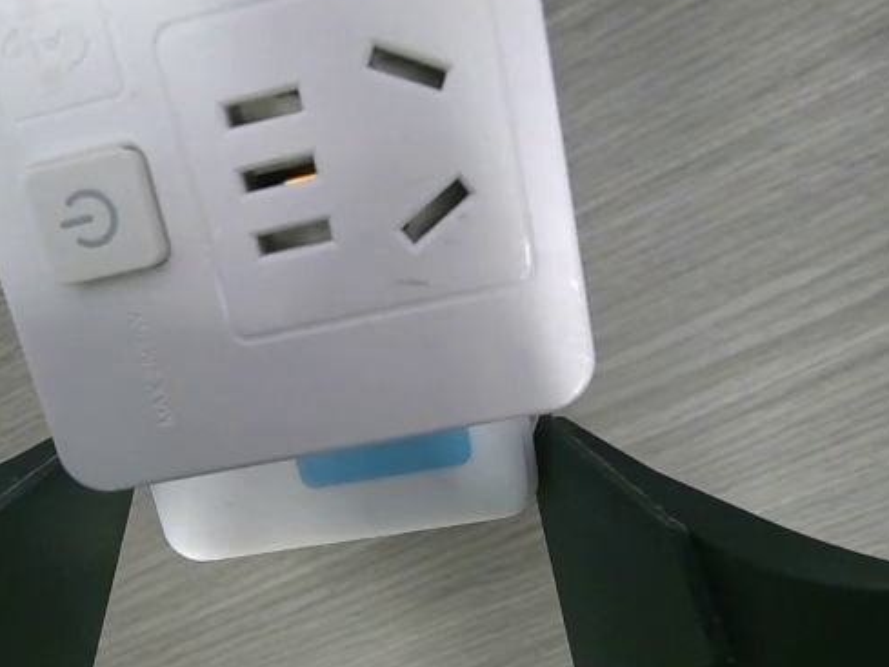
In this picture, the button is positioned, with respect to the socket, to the left.
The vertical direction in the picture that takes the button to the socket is up.
